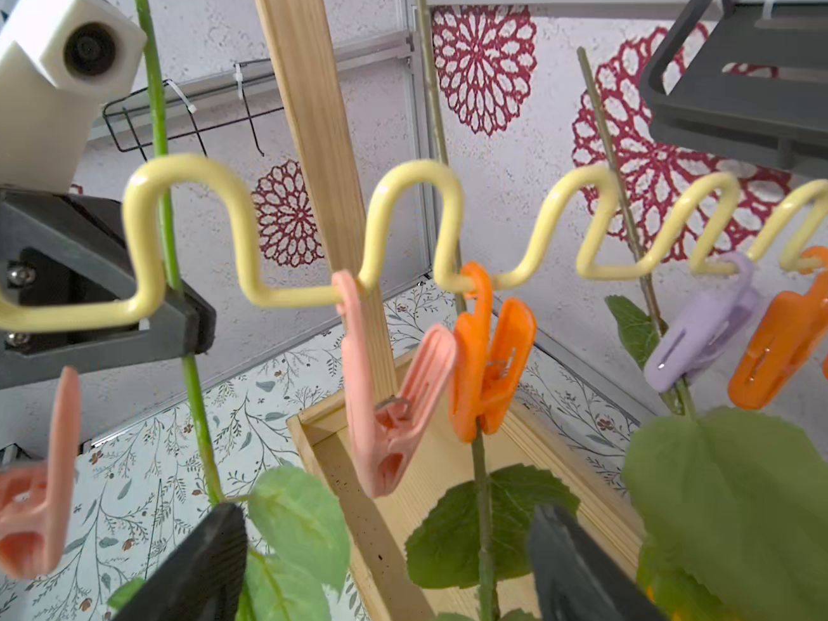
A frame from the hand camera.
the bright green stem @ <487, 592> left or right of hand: right
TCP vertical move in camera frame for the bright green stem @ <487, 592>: down
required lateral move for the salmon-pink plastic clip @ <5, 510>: left
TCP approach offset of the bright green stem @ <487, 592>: 31 millimeters
